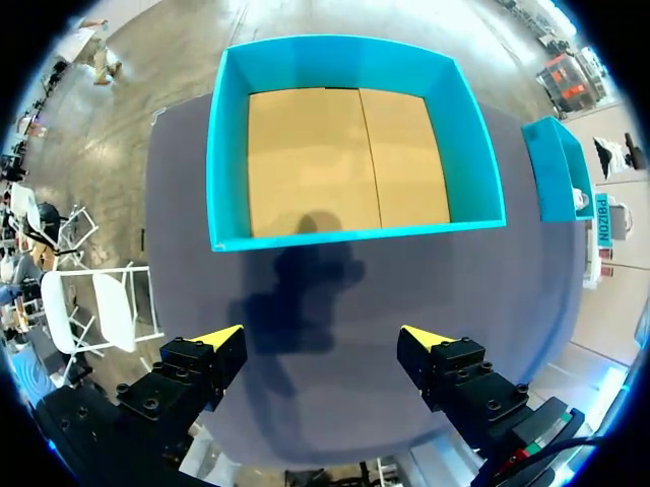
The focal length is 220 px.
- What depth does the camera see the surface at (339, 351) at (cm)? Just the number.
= 35.7
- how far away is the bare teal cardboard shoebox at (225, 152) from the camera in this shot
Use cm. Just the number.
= 22.6
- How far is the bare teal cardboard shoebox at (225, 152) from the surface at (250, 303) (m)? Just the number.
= 0.242
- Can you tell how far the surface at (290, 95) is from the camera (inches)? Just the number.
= 12.6
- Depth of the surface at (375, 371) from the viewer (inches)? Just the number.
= 14.4
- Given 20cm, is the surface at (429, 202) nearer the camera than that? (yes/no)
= no
